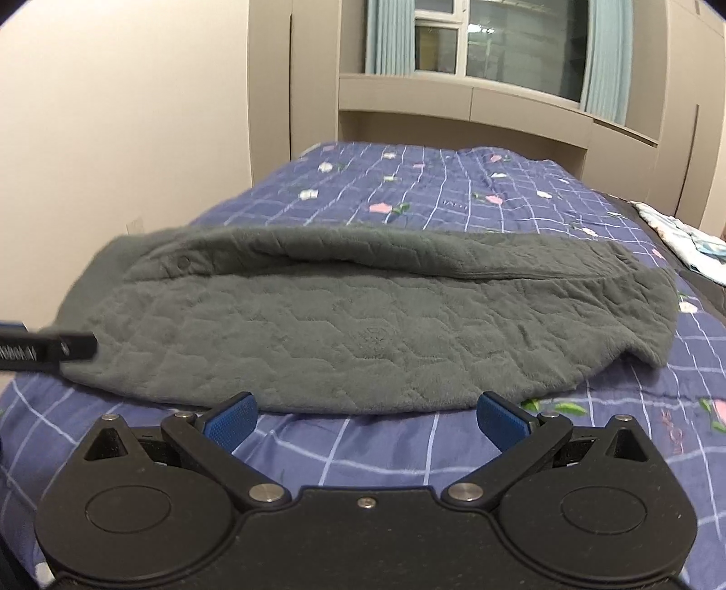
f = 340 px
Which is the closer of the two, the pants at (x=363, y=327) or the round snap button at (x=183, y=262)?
pants
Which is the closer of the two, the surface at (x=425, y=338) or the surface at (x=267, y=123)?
surface at (x=425, y=338)
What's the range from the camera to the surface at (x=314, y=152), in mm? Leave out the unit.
1068
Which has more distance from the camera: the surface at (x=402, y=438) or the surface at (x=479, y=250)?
surface at (x=479, y=250)
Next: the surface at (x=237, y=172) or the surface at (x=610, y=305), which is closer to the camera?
surface at (x=610, y=305)
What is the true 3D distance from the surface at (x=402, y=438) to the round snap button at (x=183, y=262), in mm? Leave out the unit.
321
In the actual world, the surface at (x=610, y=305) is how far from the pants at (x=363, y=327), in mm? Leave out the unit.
290
